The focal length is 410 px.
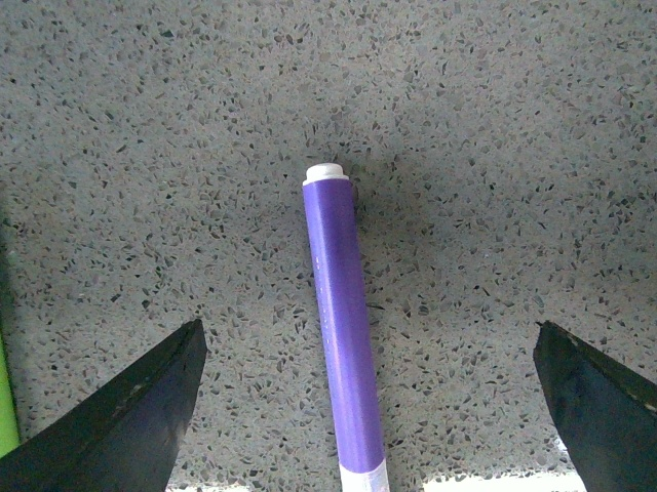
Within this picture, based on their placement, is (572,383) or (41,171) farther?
(41,171)

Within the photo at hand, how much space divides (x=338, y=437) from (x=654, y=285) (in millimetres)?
118

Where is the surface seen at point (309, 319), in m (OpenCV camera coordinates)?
(-0.006, 0.023, 0.141)

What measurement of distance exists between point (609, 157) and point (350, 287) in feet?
0.32

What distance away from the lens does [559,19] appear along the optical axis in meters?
0.14

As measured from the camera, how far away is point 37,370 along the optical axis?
0.469 ft

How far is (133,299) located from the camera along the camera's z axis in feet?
0.47

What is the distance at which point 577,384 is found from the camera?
0.08 meters

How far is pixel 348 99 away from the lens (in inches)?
5.48

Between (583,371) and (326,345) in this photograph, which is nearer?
(583,371)

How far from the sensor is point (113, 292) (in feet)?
0.47

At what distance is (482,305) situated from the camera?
13.9 cm

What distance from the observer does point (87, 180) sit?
0.14 m

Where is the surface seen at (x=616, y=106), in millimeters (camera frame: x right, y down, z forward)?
(97, -49, 137)

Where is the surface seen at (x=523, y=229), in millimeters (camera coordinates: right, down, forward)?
(66, -8, 138)

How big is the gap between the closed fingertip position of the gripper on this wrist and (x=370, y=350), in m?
0.03

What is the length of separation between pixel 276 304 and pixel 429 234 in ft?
0.19

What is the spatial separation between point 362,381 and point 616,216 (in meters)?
0.10

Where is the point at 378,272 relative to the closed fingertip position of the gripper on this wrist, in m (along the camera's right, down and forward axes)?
(0.008, -0.014, 0.038)

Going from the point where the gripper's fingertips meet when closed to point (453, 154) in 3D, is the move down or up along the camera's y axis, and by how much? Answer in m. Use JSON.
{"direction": "up", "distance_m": 0.054}

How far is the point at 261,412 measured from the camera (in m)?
0.14

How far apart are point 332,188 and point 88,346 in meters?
0.10

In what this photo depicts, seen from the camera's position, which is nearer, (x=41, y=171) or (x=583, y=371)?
(x=583, y=371)

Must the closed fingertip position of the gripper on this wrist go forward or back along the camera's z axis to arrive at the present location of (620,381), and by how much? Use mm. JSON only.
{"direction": "back", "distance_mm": 26}

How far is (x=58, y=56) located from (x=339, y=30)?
9.9cm
